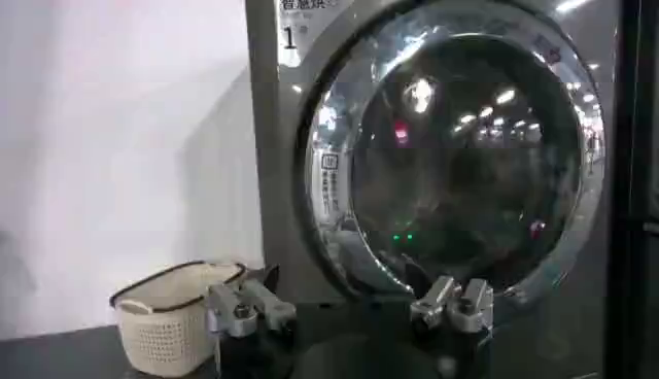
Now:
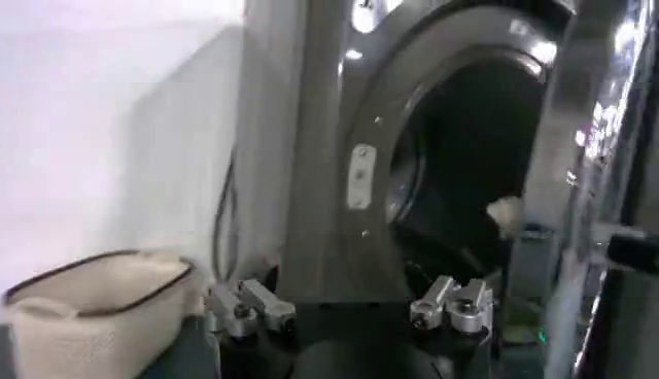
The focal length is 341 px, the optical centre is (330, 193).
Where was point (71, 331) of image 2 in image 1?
[151, 322]
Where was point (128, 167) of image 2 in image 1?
[187, 192]
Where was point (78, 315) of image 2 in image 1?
[154, 311]
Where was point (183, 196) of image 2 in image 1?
[233, 210]
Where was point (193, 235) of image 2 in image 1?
[245, 242]
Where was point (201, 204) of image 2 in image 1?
[248, 215]
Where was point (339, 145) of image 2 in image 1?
[289, 159]
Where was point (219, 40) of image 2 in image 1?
[243, 75]
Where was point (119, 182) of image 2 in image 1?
[183, 206]
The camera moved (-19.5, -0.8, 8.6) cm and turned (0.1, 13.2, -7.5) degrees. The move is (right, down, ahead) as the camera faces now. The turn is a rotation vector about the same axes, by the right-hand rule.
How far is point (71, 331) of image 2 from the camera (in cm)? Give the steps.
Match in image 1: (151, 322)
Lens distortion: small
Corrected for the turn = (151, 322) rotated by (-0.1, -13.2, 7.5) degrees = (15, 311)
Shift in x = 15 − 71 = -56 px
Pixels from centre = 15 − 330 = -315 px
Depth = (focal length × move right − pixels from centre × move ahead) ÷ shift = (341 × (-19.5) − (-315) × 8.6) ÷ (-56) = (-6649.5 − (-2709)) ÷ (-56) = -3940.5 ÷ (-56) = 70.4 cm
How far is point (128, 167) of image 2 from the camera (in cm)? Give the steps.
Match in image 1: (187, 192)
Lens distortion: small
Corrected for the turn = (187, 192) rotated by (-0.1, -13.2, 7.5) degrees = (85, 166)
Shift in x = 85 − 128 = -43 px
Pixels from centre = 85 − 330 = -245 px
Depth = (focal length × move right − pixels from centre × move ahead) ÷ shift = (341 × (-19.5) − (-245) × 8.6) ÷ (-43) = (-6649.5 − (-2107)) ÷ (-43) = -4542.5 ÷ (-43) = 105.6 cm
